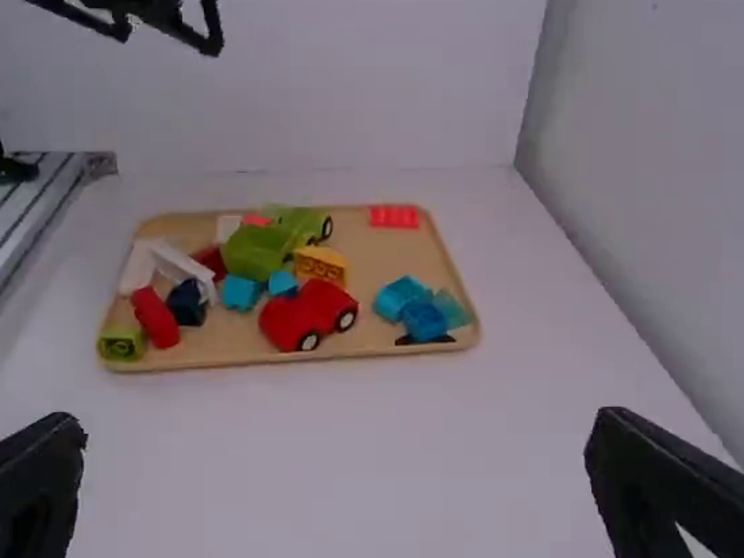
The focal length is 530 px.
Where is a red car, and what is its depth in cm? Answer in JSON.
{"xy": [296, 323], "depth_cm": 50.6}
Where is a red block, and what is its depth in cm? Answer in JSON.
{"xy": [154, 316], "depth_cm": 50.2}
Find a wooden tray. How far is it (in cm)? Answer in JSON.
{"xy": [380, 253], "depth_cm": 65.0}
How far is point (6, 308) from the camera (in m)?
0.558
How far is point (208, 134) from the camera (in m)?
0.790
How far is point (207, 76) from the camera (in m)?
0.743
